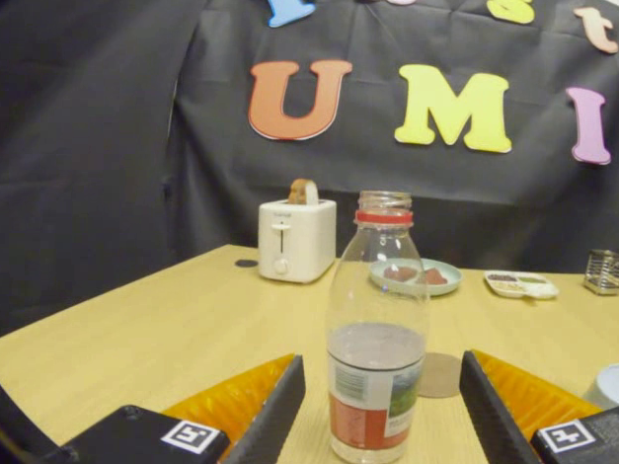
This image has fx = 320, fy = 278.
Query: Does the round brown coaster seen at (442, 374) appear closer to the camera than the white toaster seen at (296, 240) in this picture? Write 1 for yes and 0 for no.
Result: 1
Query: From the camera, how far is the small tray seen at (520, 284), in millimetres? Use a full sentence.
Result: Looking through the camera, the small tray seen at (520, 284) is about 584 mm away.
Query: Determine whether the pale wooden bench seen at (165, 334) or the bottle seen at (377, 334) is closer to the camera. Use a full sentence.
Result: Of the pale wooden bench seen at (165, 334) and the bottle seen at (377, 334), the camera is closer to the bottle.
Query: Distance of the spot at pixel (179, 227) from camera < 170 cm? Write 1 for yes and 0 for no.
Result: 1
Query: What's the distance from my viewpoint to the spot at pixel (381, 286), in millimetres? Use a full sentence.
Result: In camera coordinates, the spot at pixel (381, 286) has a depth of 166 mm.
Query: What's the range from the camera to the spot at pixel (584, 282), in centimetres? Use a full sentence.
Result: The z-distance from the camera to the spot at pixel (584, 282) is 56.9 cm.
